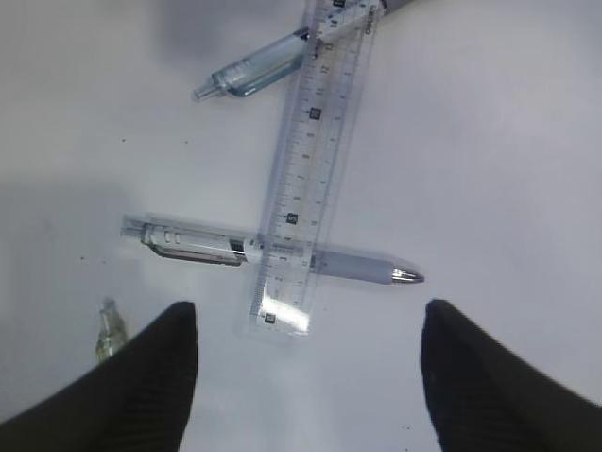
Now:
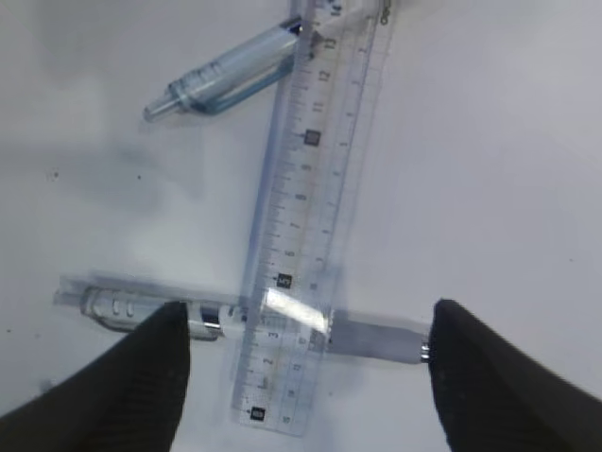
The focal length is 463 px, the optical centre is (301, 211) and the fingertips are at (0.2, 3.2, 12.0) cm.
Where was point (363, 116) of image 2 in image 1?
[352, 98]
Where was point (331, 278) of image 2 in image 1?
[327, 216]
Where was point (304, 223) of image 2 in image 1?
[308, 176]
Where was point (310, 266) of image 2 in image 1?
[312, 207]
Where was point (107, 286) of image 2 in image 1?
[158, 224]
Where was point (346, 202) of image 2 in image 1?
[339, 161]
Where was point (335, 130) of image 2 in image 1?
[331, 108]
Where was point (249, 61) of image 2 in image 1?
[270, 59]
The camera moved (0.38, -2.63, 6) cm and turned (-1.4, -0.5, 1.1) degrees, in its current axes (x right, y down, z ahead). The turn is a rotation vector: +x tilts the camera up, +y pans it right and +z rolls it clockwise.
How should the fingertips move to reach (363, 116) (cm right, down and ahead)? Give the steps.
In image 1: (352, 98)
Lens distortion: small
Without the rotation = (352, 98) rotated by (1.4, 0.5, -1.1) degrees = (354, 85)
Shift in y = 85 − 116 = -31 px
Pixels from centre = 85 − 211 = -126 px
Depth = (focal length × move down − pixels from centre × move ahead) ÷ shift = (463 × (-2.63) − (-126) × 6) ÷ (-31) = (-1217.69 − (-756)) ÷ (-31) = -461.69 ÷ (-31) = 14.9 cm
Right of the camera = (x − centre x) × depth ÷ focal length = (363 − 301) × 14.9 ÷ 463 = 2.0 cm
Down from the camera = (y − centre y) × depth ÷ focal length = (116 − 211) × 14.9 ÷ 463 = -3.1 cm
From the fingertips = (right, down, depth) − fingertips = (2.0, -3.1, 14.9) − (0.2, 3.2, 12.0) = (1.8, -6.3, 2.9) cm
Between the fingers? no
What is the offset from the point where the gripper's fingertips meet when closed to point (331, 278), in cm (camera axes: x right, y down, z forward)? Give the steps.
In image 1: (327, 216)
Lens distortion: small
Without the rotation = (327, 216) rotated by (1.4, 0.5, -1.1) degrees = (331, 204)
Shift in y = 204 − 278 = -74 px
Pixels from centre = 204 − 211 = -7 px
Depth = (focal length × move down − pixels from centre × move ahead) ÷ shift = (463 × (-2.63) − (-7) × 6) ÷ (-74) = (-1217.69 − (-42)) ÷ (-74) = -1175.69 ÷ (-74) = 15.9 cm
Right of the camera = (x − centre x) × depth ÷ focal length = (331 − 301) × 15.9 ÷ 463 = 1.0 cm
Down from the camera = (y − centre y) × depth ÷ focal length = (278 − 211) × 15.9 ÷ 463 = 2.3 cm
From the fingertips = (right, down, depth) − fingertips = (1.0, 2.3, 15.9) − (0.2, 3.2, 12.0) = (0.8, -0.9, 3.9) cm
Between the fingers? no
